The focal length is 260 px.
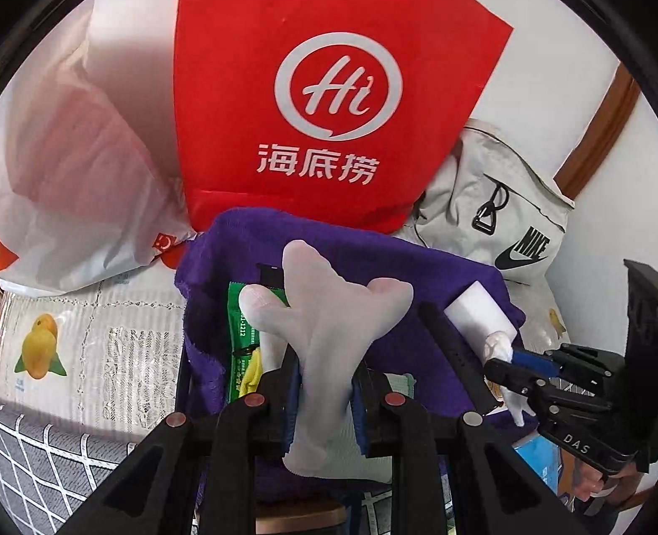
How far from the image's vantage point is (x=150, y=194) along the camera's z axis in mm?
176

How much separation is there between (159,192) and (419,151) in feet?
0.756

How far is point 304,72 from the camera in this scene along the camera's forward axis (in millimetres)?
129

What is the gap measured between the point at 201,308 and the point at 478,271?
0.959ft

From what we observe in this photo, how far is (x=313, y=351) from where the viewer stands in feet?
0.309

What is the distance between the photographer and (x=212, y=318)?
6.40 inches

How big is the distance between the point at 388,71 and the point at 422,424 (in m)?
0.193

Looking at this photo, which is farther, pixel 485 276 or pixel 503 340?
pixel 485 276

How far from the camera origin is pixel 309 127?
16.5 centimetres

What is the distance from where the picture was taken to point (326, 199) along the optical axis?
0.741 ft

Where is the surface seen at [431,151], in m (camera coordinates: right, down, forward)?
(0.088, -0.101, 0.195)

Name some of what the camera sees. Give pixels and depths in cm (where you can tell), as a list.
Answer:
- red bag (327, 107): 15.4 cm
- purple towel (410, 261): 25.8 cm
- pale grey glove (323, 328): 9.8 cm
- fruit-print tablecloth (96, 328)
- green packet (238, 328): 17.5 cm
- white plastic bag (76, 160)

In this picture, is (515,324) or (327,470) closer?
(327,470)

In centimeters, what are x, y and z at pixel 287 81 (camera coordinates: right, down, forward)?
(-2.5, -12.1, 13.3)

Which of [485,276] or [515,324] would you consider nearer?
[515,324]

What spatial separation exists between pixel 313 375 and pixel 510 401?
0.590 feet

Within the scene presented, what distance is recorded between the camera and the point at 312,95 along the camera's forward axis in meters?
0.145

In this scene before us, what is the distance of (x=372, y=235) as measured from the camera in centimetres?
24.6
